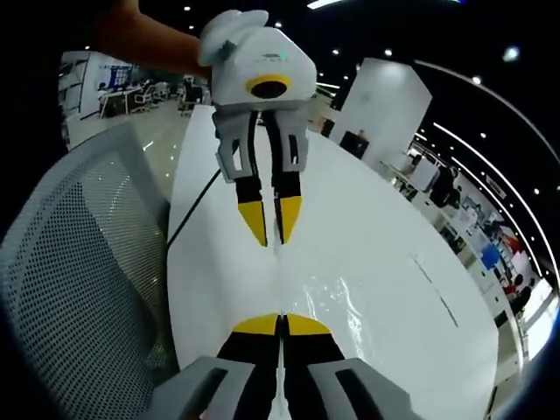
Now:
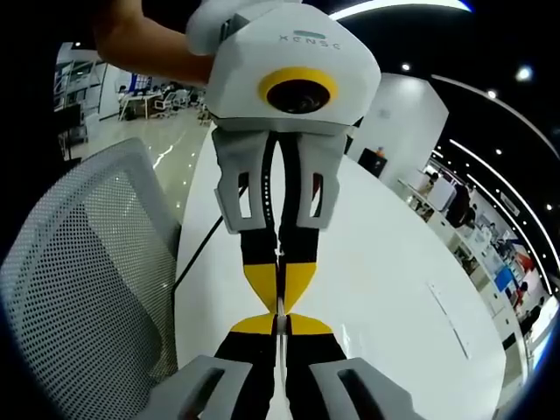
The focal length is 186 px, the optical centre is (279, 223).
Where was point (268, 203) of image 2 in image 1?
[253, 159]
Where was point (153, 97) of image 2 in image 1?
[133, 92]
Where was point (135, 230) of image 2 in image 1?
[128, 208]
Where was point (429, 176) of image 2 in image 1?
[412, 158]
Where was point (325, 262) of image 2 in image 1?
[308, 231]
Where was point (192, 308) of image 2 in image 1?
[185, 276]
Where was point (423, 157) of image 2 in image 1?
[405, 139]
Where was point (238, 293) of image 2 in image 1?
[228, 260]
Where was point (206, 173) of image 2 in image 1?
[192, 157]
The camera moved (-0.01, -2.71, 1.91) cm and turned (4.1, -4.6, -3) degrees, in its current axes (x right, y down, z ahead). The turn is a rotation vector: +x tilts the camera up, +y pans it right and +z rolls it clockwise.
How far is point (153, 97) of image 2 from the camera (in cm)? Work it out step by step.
Same point in image 1: (133, 92)
Lens distortion: too large to triangulate
Depth ≈ 325.7 cm
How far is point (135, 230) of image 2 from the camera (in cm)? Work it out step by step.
Same point in image 1: (128, 208)
Lens distortion: too large to triangulate
Depth ≈ 19.2 cm
